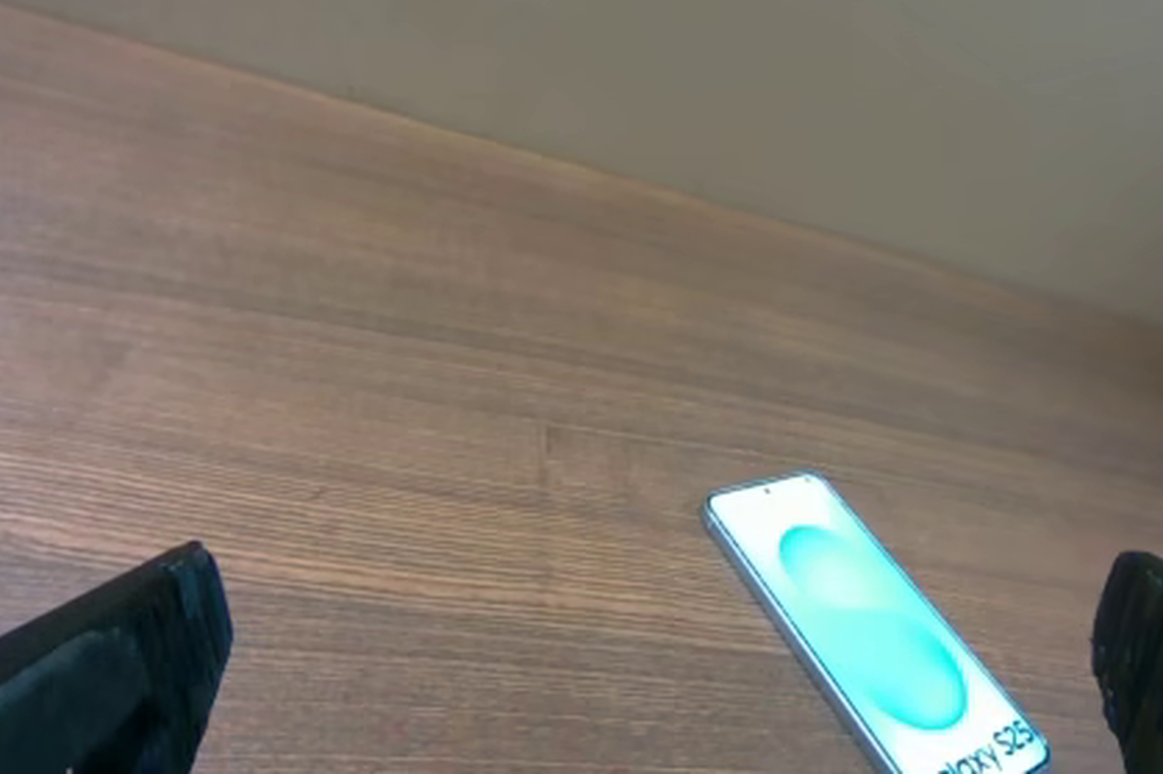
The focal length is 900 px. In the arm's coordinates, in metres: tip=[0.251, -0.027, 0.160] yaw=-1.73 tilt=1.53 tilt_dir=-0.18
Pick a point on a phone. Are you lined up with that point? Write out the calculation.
Phone: at (931, 714)
Spot straight below the gripper: below the picture
Error right in the picture ≈ 0.162 m
Error up in the picture ≈ 0.138 m
Picture right, in the arm's axes = (cos(yaw), sin(yaw)) = (cos(-1.73), sin(-1.73)) = (-0.159, -0.987)
Picture up, in the arm's axes = (-sin(yaw), cos(yaw)) = (0.987, -0.159)
Move = error right × picture right + error up × picture up = 0.162 × (-0.159, -0.987) + 0.138 × (0.987, -0.159) = (0.110, -0.182) m
New position = tip + move = (0.251, -0.027) + (0.110, -0.182) = (0.361, -0.209) m
Distance to move = √(0.110² + (-0.182)²) = 0.213 m
Lined up (within 0.02 m)? 0.213 ≥ 0.02, so no
